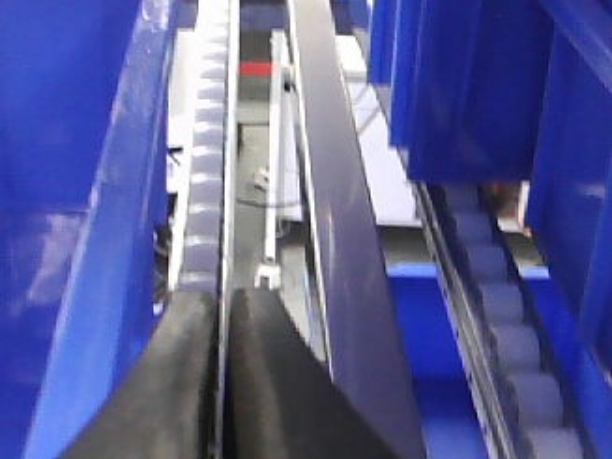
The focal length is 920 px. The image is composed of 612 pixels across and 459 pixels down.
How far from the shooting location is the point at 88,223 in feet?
0.949

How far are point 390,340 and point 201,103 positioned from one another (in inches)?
12.42

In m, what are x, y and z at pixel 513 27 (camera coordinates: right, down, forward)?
(0.121, -0.118, 0.543)

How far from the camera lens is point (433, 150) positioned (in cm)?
59.6

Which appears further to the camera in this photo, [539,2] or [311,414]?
[539,2]

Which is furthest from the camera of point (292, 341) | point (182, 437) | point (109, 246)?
point (109, 246)

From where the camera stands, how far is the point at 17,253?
1.746 feet

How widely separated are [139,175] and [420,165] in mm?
318

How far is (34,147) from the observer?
1.793 ft

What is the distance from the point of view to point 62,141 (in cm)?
54.6

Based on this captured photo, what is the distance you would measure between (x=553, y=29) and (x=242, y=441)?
500 mm

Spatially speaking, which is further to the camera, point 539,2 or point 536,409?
point 539,2

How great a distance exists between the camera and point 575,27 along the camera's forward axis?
46.5 centimetres

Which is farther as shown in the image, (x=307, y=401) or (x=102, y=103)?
(x=102, y=103)

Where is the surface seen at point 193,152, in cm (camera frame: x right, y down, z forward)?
(-7.8, -5.4, 64.7)

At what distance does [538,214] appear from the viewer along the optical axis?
1.837 ft

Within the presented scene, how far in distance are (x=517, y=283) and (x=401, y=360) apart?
0.422 feet

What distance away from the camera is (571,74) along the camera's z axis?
496 mm

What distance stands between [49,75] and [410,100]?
22.3 cm

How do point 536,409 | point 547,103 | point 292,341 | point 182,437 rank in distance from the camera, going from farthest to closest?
point 547,103, point 536,409, point 292,341, point 182,437

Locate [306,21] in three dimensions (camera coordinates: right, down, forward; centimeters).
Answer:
(0.1, -17.9, 78.8)

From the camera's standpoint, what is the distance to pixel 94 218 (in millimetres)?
292

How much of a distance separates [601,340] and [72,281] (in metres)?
0.303
